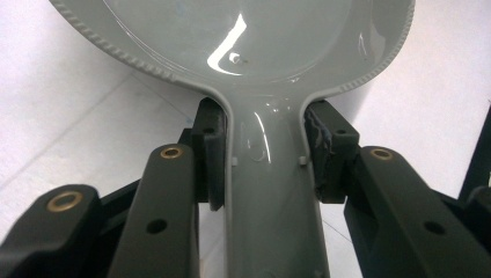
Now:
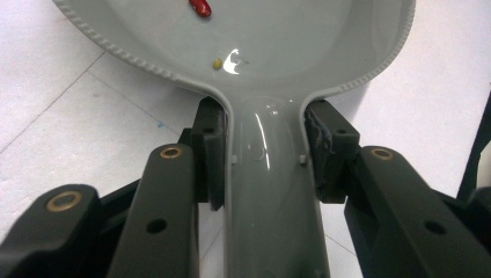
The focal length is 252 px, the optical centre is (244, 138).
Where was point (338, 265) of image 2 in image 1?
[341, 255]
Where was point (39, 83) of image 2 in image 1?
[95, 82]
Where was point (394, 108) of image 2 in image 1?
[396, 119]
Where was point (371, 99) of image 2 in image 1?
[374, 110]
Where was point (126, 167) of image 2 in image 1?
hidden
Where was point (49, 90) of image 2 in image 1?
[101, 88]
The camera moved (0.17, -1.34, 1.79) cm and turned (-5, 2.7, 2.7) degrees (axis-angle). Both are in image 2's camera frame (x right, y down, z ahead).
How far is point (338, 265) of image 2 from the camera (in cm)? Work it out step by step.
Same point in image 1: (341, 255)
Lens distortion: small
Corrected for the turn = (341, 255) rotated by (5, -2.7, -2.7) degrees = (329, 223)
Parallax in y = 223 - 265 = -42 px
Pixels from centre = 223 - 138 = 85 px
Depth = (focal length × move down - pixels from centre × move ahead) / parallax = (252 × (-1.34) - 85 × 1.79) / (-42) = (-337.68 - 152.15) / (-42) = -489.83 / (-42) = 11.7 cm
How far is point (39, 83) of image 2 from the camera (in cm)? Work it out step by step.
Same point in image 1: (95, 82)
Lens distortion: small
Corrected for the turn = (95, 82) rotated by (5, -2.7, -2.7) degrees = (72, 64)
Parallax in x = 72 - 39 = 33 px
Pixels from centre = 72 - 244 = -172 px
Depth = (focal length × move right - pixels from centre × move ahead) / parallax = (252 × 0.17 - (-172) × 1.79) / 33 = (42.84 - (-307.88)) / 33 = 350.72 / 33 = 10.6 cm
